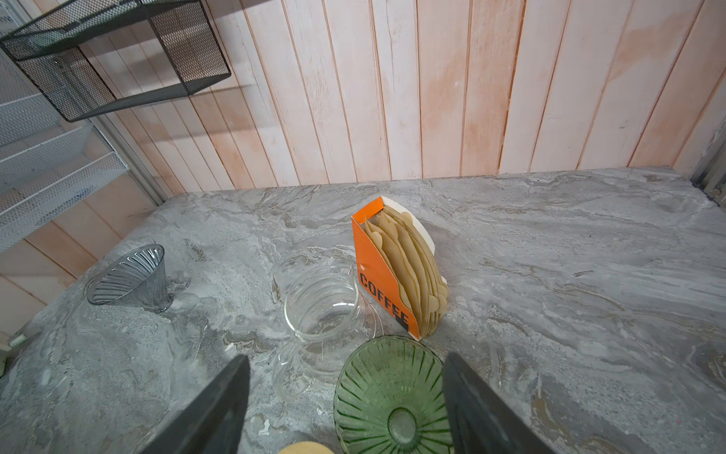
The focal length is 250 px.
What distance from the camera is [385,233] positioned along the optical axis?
28.4 centimetres

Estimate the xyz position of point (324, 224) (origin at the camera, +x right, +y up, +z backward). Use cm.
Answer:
(-4.3, -0.5, -49.7)

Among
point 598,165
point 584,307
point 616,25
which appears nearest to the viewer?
point 584,307

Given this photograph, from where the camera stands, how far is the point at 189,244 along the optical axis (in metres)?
0.561

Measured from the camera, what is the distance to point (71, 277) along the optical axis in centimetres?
61.5

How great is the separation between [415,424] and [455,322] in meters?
0.113

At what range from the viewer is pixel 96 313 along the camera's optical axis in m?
0.469

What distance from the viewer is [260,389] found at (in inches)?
3.38

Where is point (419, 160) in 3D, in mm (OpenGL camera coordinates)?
(148, 116, -512)

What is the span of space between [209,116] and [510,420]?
2.258 feet

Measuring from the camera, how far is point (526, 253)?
1.143ft

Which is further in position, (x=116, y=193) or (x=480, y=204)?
(x=116, y=193)

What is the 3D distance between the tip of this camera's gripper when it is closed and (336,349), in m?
0.242

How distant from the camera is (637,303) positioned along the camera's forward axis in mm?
275

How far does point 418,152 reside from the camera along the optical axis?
1.650 ft

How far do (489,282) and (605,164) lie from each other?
1.039 feet

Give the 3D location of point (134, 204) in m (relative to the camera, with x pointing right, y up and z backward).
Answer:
(-0.614, 0.050, -0.738)

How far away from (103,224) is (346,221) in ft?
2.195

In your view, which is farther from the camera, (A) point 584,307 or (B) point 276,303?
(B) point 276,303

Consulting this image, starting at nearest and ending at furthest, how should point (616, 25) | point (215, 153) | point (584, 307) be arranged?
point (584, 307)
point (616, 25)
point (215, 153)

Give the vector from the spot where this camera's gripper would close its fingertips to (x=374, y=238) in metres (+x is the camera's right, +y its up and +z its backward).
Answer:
(0.032, 0.033, -0.183)

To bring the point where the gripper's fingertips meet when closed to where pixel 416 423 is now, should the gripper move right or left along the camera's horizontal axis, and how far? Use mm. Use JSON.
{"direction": "right", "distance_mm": 68}

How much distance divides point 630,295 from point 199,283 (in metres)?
0.610

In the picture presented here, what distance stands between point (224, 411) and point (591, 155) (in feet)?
1.945

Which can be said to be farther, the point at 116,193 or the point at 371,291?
the point at 116,193

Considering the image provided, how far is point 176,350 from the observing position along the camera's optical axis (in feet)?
1.213

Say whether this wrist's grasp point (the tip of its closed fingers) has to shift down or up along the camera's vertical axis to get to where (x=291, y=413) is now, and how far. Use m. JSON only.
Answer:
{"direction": "down", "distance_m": 0.144}
